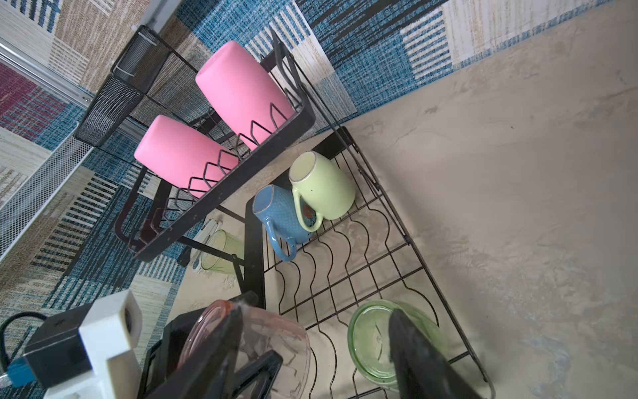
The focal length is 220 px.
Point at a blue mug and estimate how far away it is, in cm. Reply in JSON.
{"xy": [273, 204], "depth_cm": 37.0}
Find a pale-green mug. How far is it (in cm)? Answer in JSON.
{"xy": [322, 185], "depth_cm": 35.3}
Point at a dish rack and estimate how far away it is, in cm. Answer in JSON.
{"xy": [362, 261], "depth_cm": 35.6}
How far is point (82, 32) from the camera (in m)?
0.49
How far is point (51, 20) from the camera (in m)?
0.47
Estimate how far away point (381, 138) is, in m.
0.47
